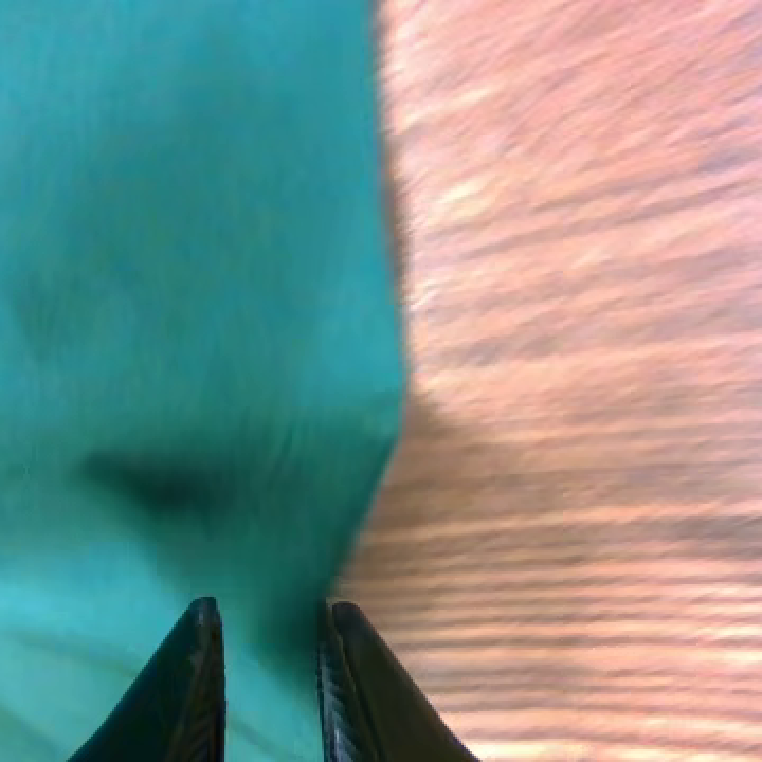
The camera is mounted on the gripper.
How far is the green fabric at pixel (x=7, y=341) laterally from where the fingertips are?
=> That's 7.1 cm to the left.
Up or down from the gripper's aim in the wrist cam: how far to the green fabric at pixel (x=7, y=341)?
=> 0.8 cm up relative to the gripper axis.
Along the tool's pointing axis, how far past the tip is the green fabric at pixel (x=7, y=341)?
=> 9.0 cm or so.
